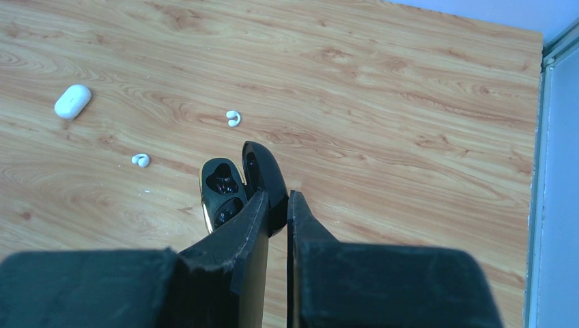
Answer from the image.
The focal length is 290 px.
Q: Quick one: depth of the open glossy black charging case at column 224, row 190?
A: Looks like 15.2 cm.
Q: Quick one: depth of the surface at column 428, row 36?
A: Looks like 54.7 cm.
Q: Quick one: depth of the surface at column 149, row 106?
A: Looks like 52.5 cm.
